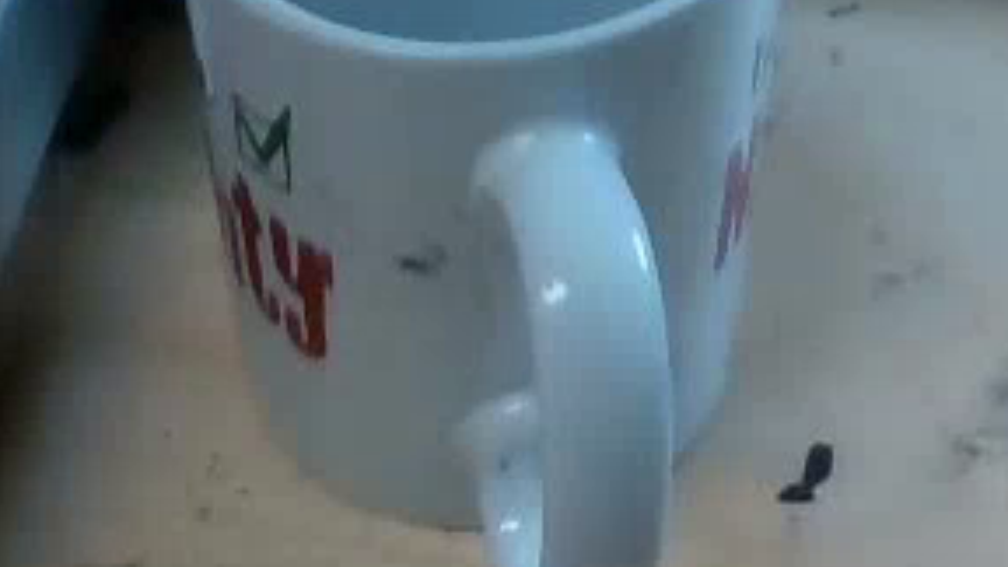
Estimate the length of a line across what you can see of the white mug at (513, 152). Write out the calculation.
True size: about 7.6 cm
Edge pixels: (209, 113), (751, 184)
Size in pixels = sqrt((751 - 209)^2 + (184 - 113)^2) = 547 px
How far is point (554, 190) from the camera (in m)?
0.26
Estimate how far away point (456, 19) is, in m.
0.34
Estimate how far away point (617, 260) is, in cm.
25.3
